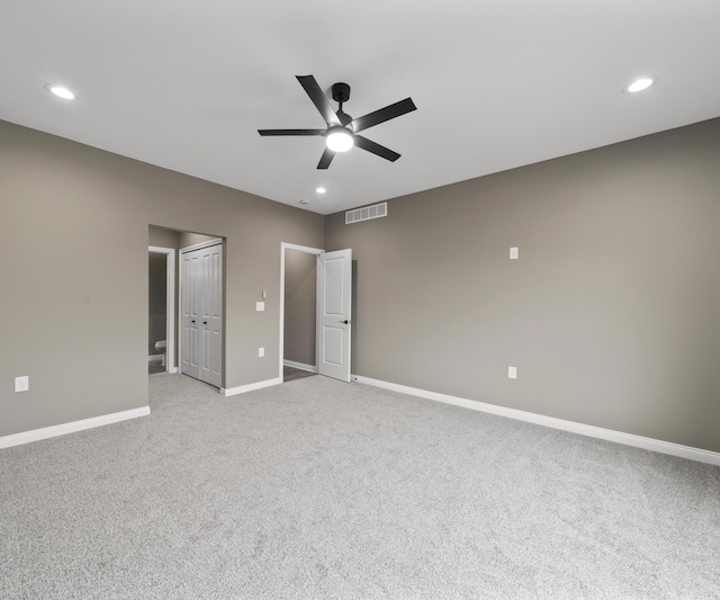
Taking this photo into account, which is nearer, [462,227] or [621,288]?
[621,288]

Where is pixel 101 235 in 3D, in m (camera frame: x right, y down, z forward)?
(-2.58, -0.64, 3.29)

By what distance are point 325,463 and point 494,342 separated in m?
2.32

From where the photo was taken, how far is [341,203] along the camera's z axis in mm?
4984

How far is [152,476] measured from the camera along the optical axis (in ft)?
7.72

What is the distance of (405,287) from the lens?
15.1ft

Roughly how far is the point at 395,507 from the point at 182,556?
1.18 metres

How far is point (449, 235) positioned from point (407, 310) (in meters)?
1.13

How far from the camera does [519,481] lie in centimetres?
237

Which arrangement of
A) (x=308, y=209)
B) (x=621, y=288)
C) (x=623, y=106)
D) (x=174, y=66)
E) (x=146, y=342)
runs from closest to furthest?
(x=174, y=66)
(x=623, y=106)
(x=621, y=288)
(x=146, y=342)
(x=308, y=209)

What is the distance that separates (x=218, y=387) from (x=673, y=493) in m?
4.73

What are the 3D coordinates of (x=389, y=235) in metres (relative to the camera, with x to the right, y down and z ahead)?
(0.43, -0.93, 4.80)

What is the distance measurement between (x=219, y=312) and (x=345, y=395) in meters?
2.09

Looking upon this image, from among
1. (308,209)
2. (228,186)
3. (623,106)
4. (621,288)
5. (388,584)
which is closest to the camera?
(388,584)

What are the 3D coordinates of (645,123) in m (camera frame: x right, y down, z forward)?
(2.36, -1.46, 2.72)

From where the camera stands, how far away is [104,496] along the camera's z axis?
2.10 m

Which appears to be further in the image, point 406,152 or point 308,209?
point 308,209

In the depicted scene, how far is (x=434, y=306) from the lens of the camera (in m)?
4.30

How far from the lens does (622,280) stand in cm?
302

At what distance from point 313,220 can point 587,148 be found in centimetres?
375

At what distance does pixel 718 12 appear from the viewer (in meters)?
1.69

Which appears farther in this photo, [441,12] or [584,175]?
[584,175]

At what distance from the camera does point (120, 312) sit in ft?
11.2
